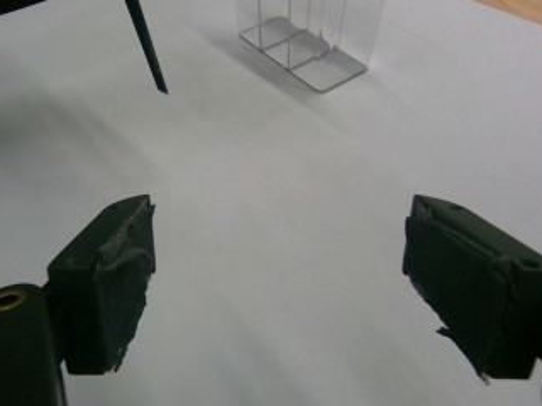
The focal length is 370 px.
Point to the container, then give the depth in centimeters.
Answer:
[310, 43], 28.4 centimeters

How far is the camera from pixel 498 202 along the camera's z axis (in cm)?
24.1

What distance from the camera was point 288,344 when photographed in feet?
0.62

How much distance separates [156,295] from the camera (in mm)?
205

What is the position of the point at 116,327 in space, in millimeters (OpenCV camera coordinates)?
(-31, 25, 72)

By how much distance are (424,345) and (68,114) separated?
30.8 cm

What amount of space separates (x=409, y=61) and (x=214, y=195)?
21.8 cm

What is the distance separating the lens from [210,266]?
0.21 m

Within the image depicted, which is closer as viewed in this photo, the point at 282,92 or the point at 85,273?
the point at 85,273

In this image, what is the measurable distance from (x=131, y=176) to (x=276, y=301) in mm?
138

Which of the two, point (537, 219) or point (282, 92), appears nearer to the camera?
point (537, 219)

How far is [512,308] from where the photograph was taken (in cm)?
7.0

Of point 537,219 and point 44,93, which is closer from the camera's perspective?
point 537,219

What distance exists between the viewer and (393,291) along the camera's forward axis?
0.21 meters

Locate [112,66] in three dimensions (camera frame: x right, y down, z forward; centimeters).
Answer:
(-15.1, -13.0, 33.9)

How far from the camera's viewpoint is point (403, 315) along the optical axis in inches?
7.79

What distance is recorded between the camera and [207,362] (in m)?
0.18

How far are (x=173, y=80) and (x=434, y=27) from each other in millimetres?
255
